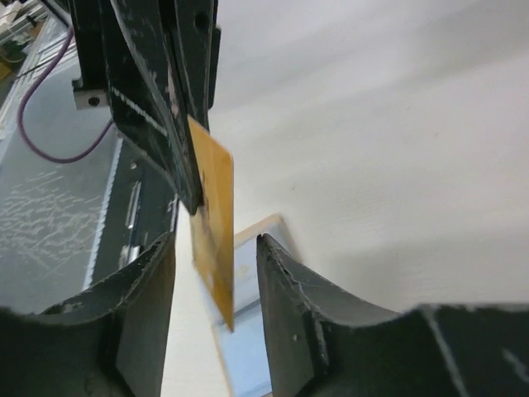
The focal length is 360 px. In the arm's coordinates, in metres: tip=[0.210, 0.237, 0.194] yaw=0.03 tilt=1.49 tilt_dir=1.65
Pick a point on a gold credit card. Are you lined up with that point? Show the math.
Gold credit card: at (212, 219)
Spot straight below the gripper: (215, 239)
Offset right in the picture ≈ 0.002 m
Offset up in the picture ≈ 0.005 m
Picture right, in the arm's axes = (cos(yaw), sin(yaw)) = (cos(0.03), sin(0.03)) = (1.000, 0.030)
Picture up, in the arm's axes = (-sin(yaw), cos(yaw)) = (-0.030, 1.000)
Move = offset right × picture right + offset up × picture up = 0.002 × (1.000, 0.030) + 0.005 × (-0.030, 1.000) = (0.002, 0.005) m
New position = tip + move = (0.210, 0.237) + (0.002, 0.005) = (0.212, 0.242) m
Distance to move = √(0.002² + 0.005²) = 0.005 m
Lined up (within 0.02 m)? 0.005 < 0.02, so yes
